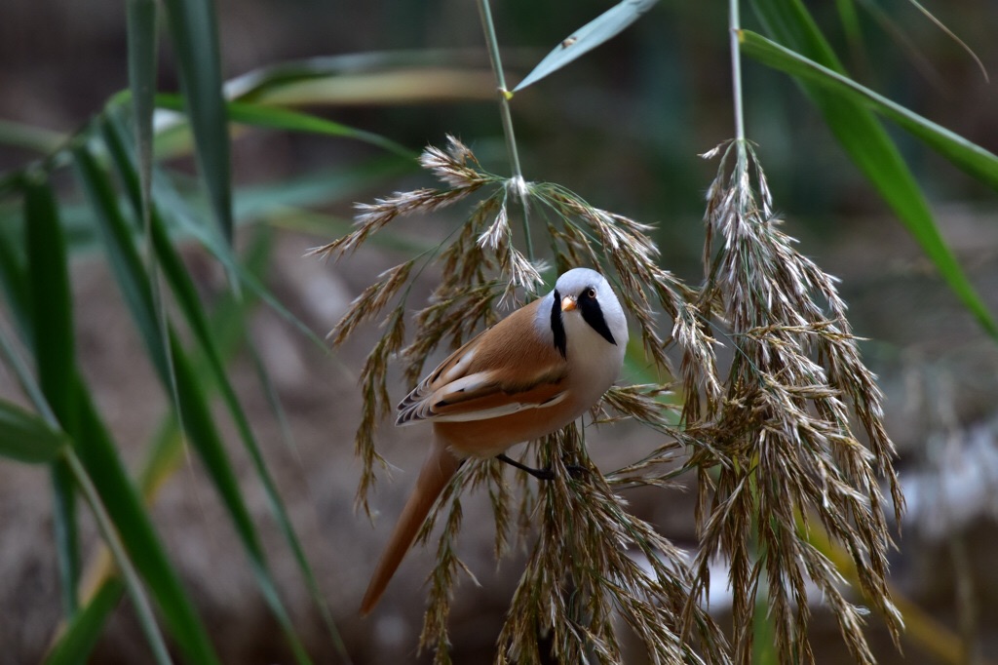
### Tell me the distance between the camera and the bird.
42.5 cm

